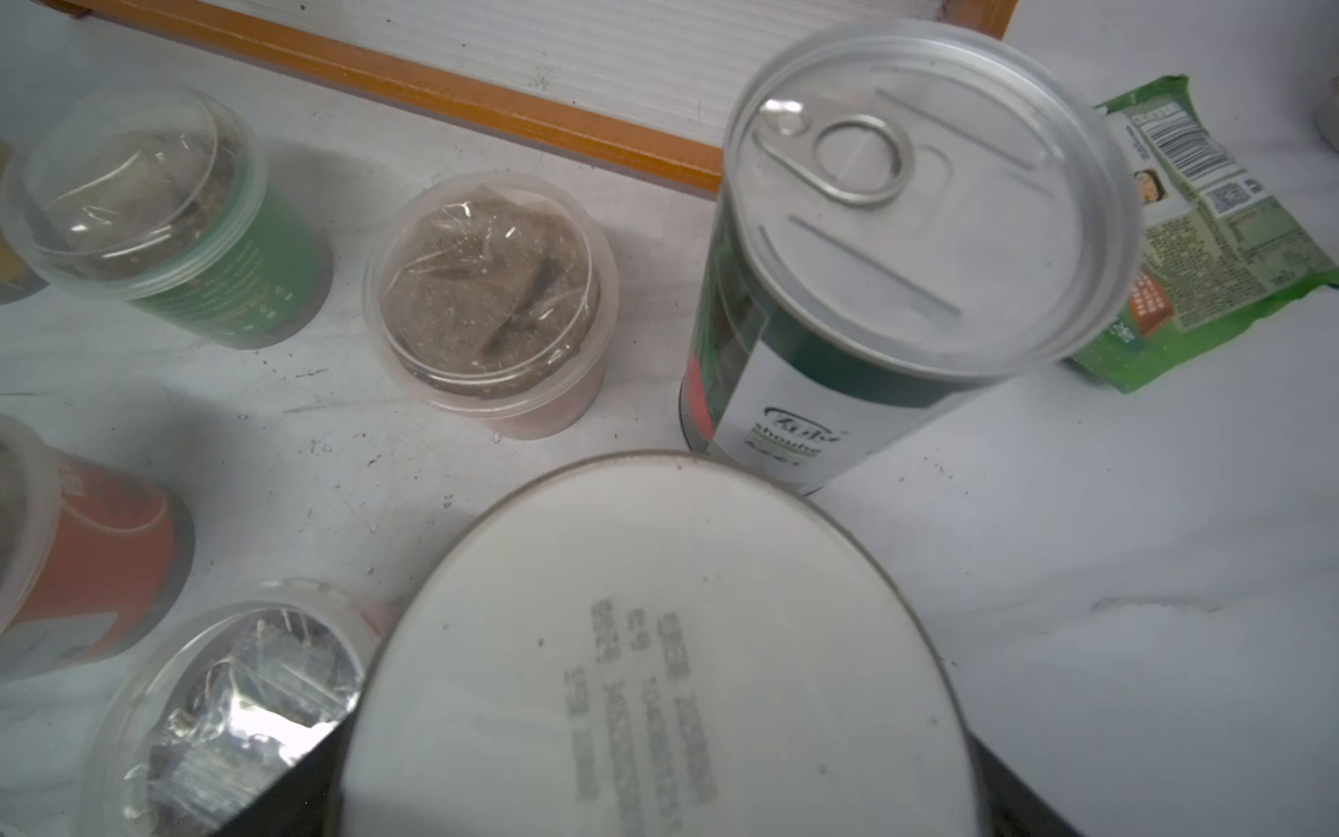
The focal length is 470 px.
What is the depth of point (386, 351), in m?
0.149
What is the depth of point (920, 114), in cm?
9.2
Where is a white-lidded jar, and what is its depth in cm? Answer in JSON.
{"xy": [490, 291], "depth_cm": 15.2}
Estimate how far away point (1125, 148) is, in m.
0.228
